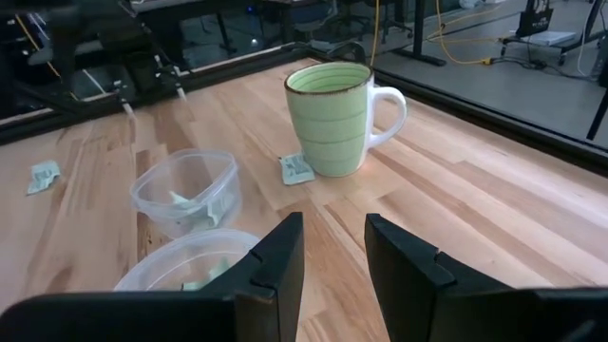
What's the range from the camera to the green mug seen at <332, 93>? Around 269mm
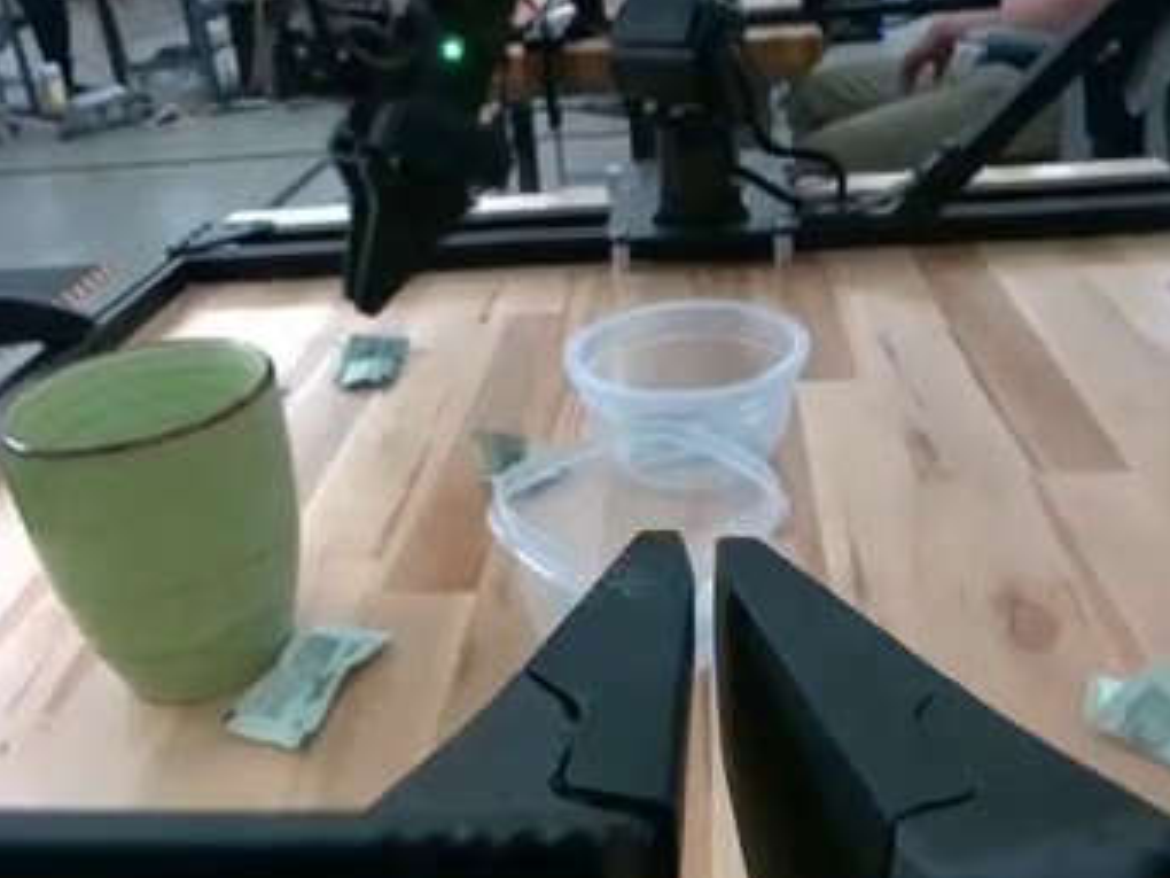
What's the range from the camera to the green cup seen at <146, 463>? Around 340mm
